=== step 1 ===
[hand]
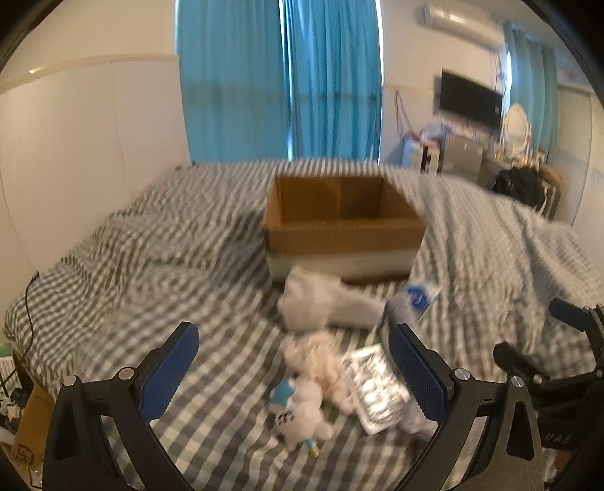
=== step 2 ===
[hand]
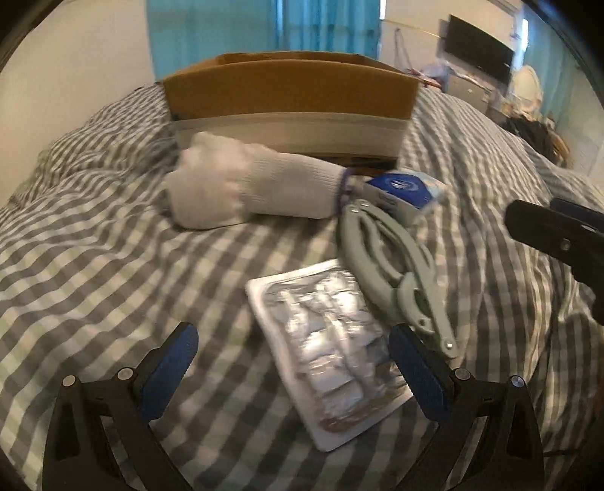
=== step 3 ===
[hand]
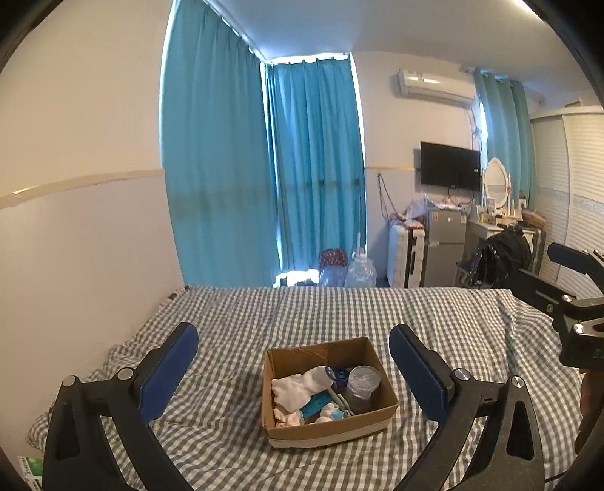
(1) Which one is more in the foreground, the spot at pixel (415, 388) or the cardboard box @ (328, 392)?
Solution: The spot at pixel (415, 388)
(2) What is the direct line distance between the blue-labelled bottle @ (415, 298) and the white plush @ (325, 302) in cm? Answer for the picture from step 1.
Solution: 12.3 cm
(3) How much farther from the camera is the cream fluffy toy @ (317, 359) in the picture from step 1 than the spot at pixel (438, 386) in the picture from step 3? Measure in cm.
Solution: 13.7 cm
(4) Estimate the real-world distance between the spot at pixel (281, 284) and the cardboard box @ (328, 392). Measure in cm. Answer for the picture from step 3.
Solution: 185.1 cm
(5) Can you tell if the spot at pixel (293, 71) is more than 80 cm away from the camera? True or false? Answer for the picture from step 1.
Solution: True
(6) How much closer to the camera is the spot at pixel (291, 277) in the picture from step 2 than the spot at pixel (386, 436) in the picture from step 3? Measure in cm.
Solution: 17.9 cm
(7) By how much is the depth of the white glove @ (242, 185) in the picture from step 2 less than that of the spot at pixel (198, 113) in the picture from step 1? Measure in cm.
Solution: 70.5 cm
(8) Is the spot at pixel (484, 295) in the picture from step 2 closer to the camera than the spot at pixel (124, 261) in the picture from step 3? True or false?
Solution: True
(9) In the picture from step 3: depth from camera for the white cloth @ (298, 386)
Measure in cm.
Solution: 37.3 cm
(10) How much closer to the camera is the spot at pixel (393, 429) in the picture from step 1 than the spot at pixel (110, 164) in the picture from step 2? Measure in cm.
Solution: 5.9 cm
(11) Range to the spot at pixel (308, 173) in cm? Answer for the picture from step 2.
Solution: 12.2 cm
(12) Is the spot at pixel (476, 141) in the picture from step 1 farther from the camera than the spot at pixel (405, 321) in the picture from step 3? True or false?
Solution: True
